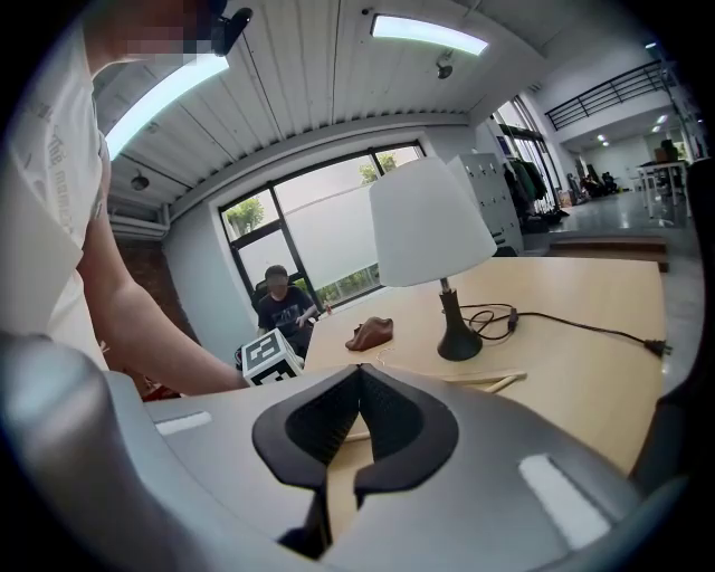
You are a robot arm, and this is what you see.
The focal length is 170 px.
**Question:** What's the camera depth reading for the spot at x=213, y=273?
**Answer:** The depth is 197 centimetres.

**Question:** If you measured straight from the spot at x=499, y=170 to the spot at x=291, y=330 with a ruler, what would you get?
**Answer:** Best guess: 373 centimetres.

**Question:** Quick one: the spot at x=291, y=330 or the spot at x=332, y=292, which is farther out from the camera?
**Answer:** The spot at x=332, y=292 is deeper.

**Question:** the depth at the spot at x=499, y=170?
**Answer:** About 198 centimetres.

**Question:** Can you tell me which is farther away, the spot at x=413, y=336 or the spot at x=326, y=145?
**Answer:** Probably the spot at x=326, y=145.

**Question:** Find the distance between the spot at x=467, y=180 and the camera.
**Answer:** Approximately 193 centimetres.

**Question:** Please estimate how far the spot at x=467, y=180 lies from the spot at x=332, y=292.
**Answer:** Approximately 259 centimetres.

